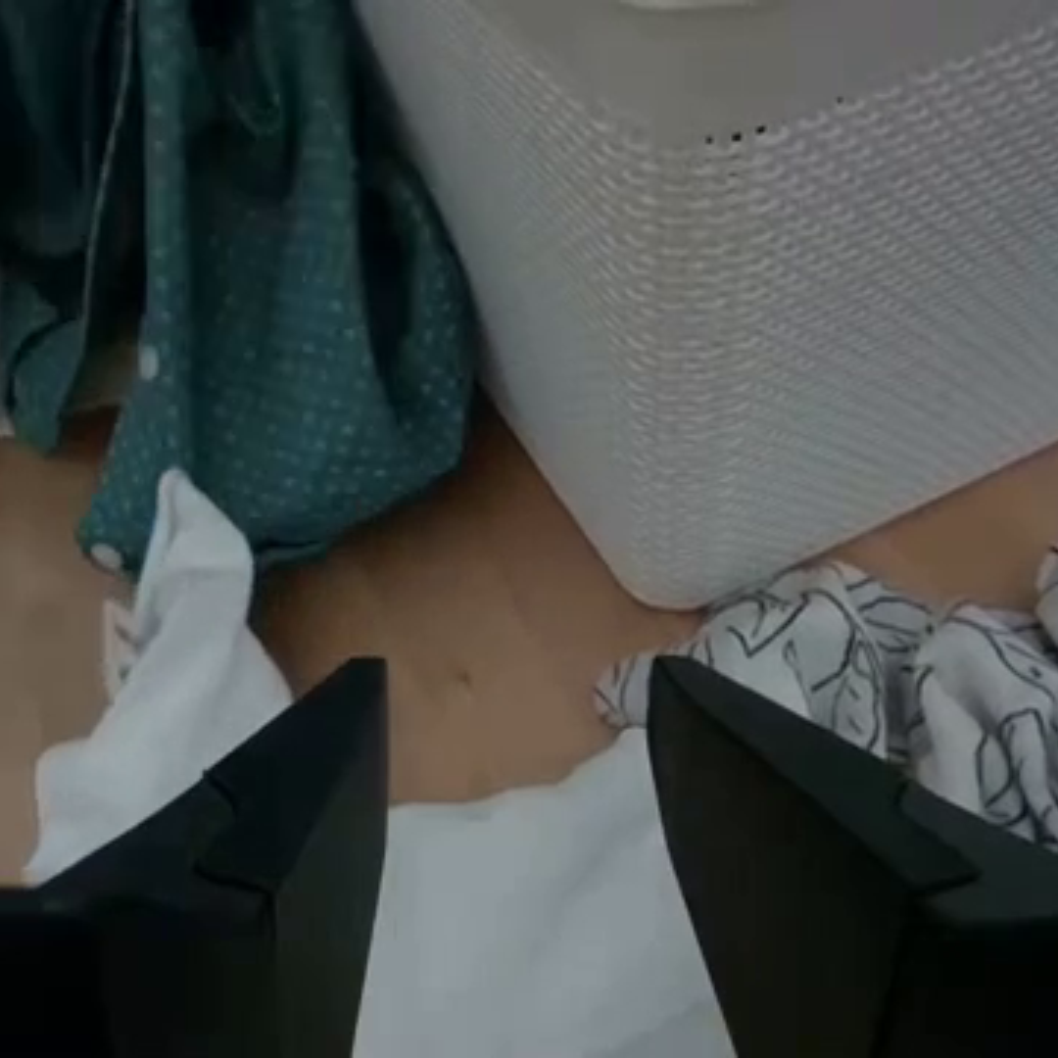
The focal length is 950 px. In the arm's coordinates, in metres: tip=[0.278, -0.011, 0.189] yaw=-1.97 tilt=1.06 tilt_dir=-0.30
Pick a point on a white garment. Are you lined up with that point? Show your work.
White garment: pixel (533, 959)
Where the gripper would land, going straight down: (588, 1032)
Offset right in the image ≈ -0.013 m
Offset up in the image ≈ 0.020 m
Image right, in the arm's axes = (cos(yaw), sin(yaw)) = (cos(-1.97), sin(-1.97)) = (-0.389, -0.921)
Image up, in the arm's axes = (-sin(yaw), cos(yaw)) = (0.921, -0.389)
Move = offset right * image right + offset up * image up = -0.013 * (-0.389, -0.921) + 0.020 * (0.921, -0.389) = (0.023, 0.004) m
Goal = tip + move = (0.278, -0.011) + (0.023, 0.004) = (0.301, -0.007) m
Distance to move = sqrt(0.023^2 + 0.004^2) = 0.023 m
Lined up (within 0.02 m)? 0.023 >= 0.02, so no
